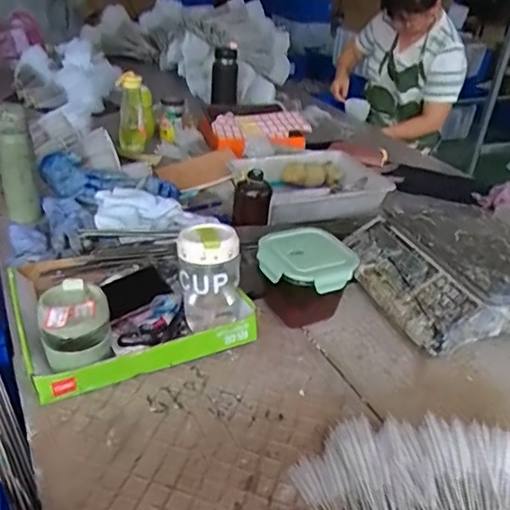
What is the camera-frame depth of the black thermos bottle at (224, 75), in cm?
162.5
